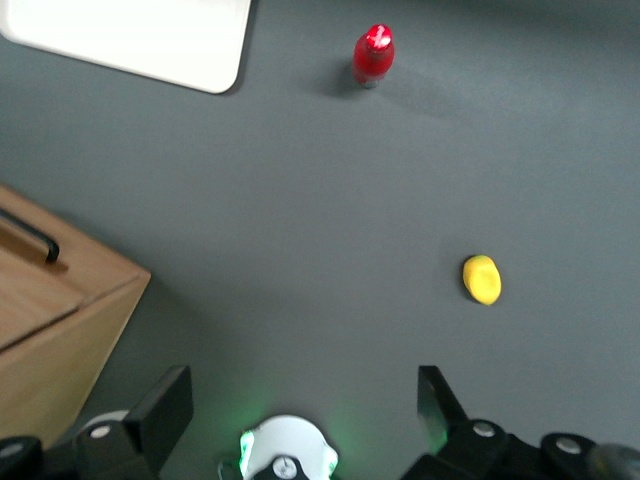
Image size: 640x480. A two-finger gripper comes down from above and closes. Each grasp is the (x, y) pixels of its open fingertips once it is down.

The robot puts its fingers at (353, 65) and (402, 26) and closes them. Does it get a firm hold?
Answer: Yes

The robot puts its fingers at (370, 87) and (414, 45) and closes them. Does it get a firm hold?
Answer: No

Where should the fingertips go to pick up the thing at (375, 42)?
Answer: [[359, 15], [398, 71]]

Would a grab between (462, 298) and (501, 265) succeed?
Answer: Yes

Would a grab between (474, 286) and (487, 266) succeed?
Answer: No

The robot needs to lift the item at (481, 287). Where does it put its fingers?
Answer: [[468, 297], [493, 255]]

